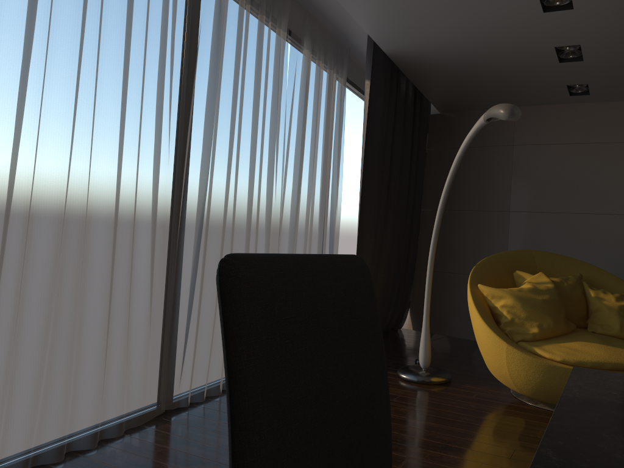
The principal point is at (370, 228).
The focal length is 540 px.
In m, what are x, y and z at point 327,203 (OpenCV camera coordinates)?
(-0.37, -0.21, 4.57)

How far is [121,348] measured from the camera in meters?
2.49

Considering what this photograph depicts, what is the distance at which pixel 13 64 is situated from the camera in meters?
1.92

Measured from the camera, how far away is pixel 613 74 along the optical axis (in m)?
4.44

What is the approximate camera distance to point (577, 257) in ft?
17.4

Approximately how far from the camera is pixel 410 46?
4098 millimetres

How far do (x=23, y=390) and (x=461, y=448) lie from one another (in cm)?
192

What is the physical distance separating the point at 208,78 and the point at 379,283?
107 inches

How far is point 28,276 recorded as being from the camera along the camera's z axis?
6.81 ft

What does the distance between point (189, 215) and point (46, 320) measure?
0.97 m

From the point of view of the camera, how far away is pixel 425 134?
589 cm

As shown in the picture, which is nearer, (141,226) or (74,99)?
(74,99)

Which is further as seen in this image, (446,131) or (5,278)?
(446,131)

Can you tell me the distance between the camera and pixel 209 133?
9.67ft

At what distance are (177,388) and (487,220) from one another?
12.4 feet

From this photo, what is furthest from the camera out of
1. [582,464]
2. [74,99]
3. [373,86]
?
[373,86]

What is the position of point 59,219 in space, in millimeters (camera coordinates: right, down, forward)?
(-1228, -38, 2114)

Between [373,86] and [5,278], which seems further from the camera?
[373,86]

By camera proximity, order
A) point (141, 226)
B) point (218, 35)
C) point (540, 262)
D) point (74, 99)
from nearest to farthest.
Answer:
1. point (74, 99)
2. point (141, 226)
3. point (218, 35)
4. point (540, 262)

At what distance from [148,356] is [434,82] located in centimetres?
351

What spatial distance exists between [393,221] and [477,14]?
2160 millimetres

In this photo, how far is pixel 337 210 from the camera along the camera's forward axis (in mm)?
4777

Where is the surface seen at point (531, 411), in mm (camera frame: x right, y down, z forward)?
(990, 1133, 3320)
